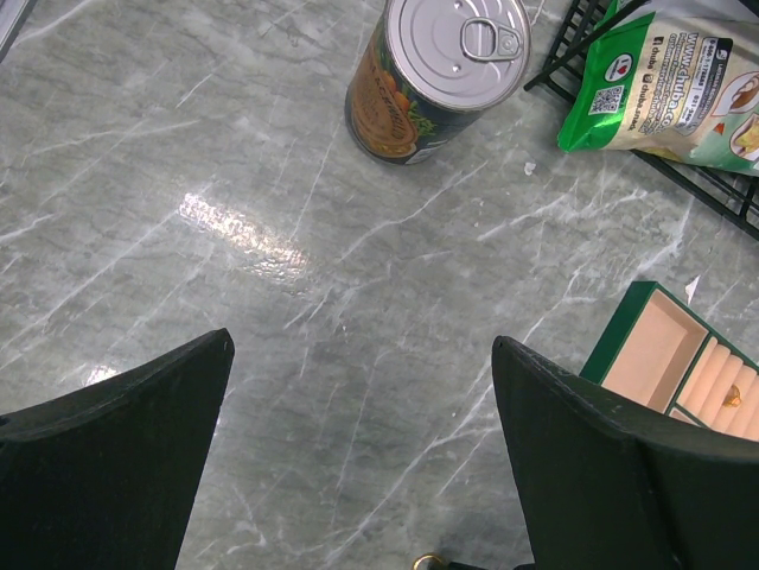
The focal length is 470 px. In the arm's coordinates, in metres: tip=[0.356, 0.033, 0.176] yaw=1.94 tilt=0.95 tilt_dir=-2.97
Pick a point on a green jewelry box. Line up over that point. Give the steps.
Green jewelry box: at (657, 355)
Spot straight below the gripper: (304, 324)
Error right in the image ≈ 0.280 m
Error up in the image ≈ -0.025 m
Image right, in the arm's axes = (cos(yaw), sin(yaw)) = (cos(1.94), sin(1.94)) = (-0.361, 0.933)
Image up, in the arm's axes = (-sin(yaw), cos(yaw)) = (-0.933, -0.361)
Move = error right * image right + error up * image up = 0.280 * (-0.361, 0.933) + (-0.025) * (-0.933, -0.361) = (-0.078, 0.270) m
Goal = tip + move = (0.356, 0.033) + (-0.078, 0.270) = (0.278, 0.303) m
Length of the move = sqrt((-0.078)^2 + 0.270^2) = 0.281 m
Lined up before the move (within 0.02 m)? 0.281 >= 0.02, so no
